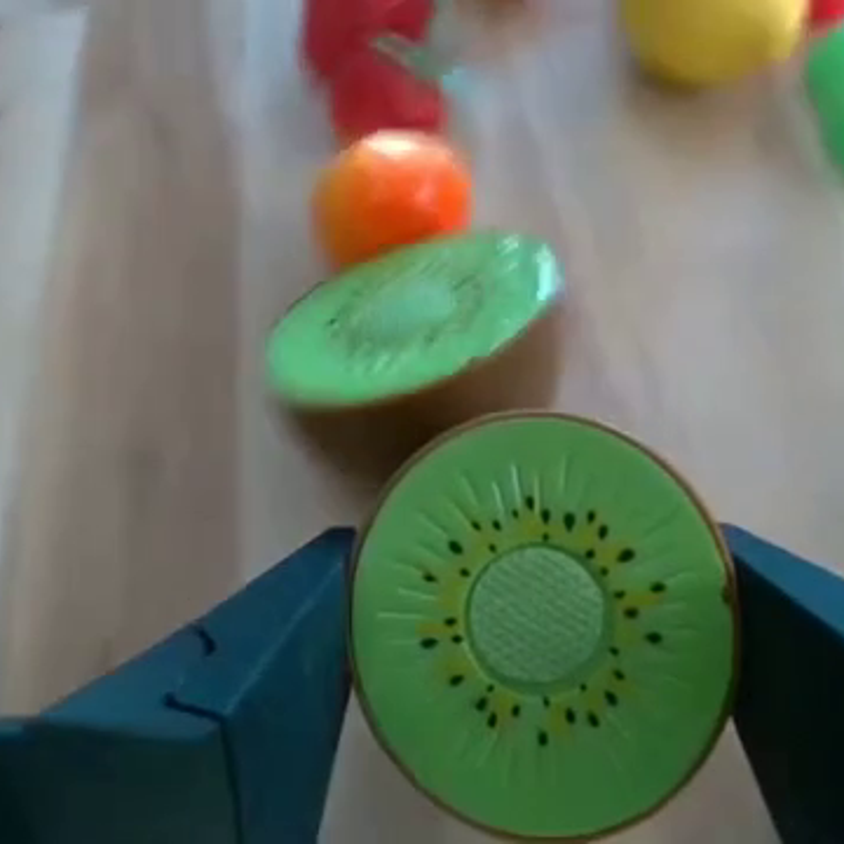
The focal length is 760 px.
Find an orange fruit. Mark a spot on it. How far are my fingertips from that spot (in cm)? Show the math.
Where the fingertips would meet: at (540, 551), depth ≈ 10.9 cm
Orange fruit: at (392, 200), depth ≈ 14.2 cm
Forward = object depth - fingertip depth = 14.2 - 10.9 = 3.3 cm
Right of the fingertips ≈ -2.4 cm
Down from the fingertips ≈ -6.0 cm
Total distance = √(forward² + right² + down²) = √(3.3² + (-2.4)² + (-6.0)²) = 7.3 cm
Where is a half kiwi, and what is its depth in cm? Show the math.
Location: (542, 631)
Edges: (352, 625), (734, 625)
Span in pixels = 734 - 352 = 382 px
Real span ≈ 4.5 cm
Distance from the camera = focal length × real span / span in pixels = 760 × 4.5 / 382 = 9.0 cm
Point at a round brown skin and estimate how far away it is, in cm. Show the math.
Location: (366, 437)
Edges: (316, 451), (561, 350)
Span in pixels = √((561 - 316)² + (451 - 350)²) = 265 px
Real span ≈ 4.2 cm
Distance from the camera = focal length × real span / span in pixels = 760 × 4.2 / 265 = 12.0 cm
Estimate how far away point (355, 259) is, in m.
0.147
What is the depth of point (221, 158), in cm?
18.3
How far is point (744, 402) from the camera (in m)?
0.149
